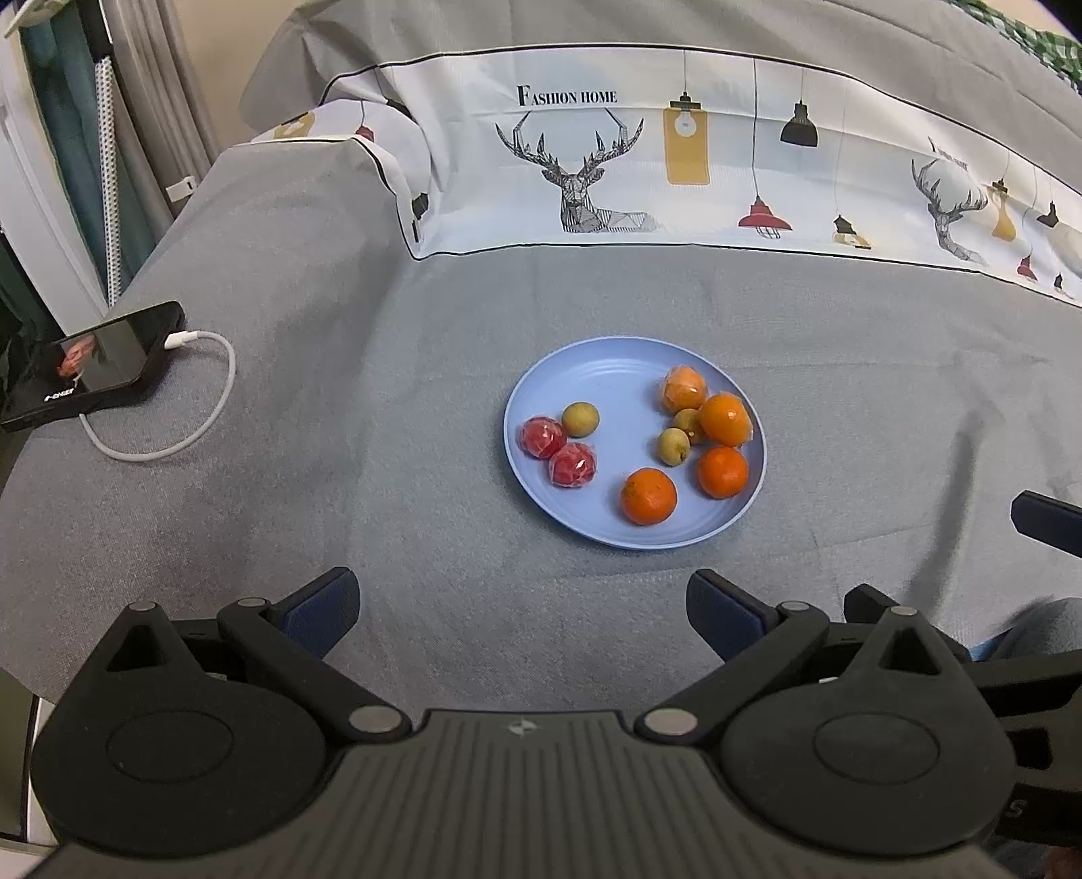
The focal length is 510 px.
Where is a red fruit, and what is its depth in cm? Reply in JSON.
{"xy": [542, 437], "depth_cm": 36.6}
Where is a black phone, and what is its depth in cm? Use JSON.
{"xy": [110, 364], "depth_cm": 22.3}
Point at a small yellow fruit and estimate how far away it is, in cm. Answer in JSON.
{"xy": [674, 447], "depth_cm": 36.4}
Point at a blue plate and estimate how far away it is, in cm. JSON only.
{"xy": [617, 373], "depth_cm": 42.7}
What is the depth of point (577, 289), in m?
0.516
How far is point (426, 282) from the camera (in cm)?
53.3
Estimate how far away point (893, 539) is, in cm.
32.3
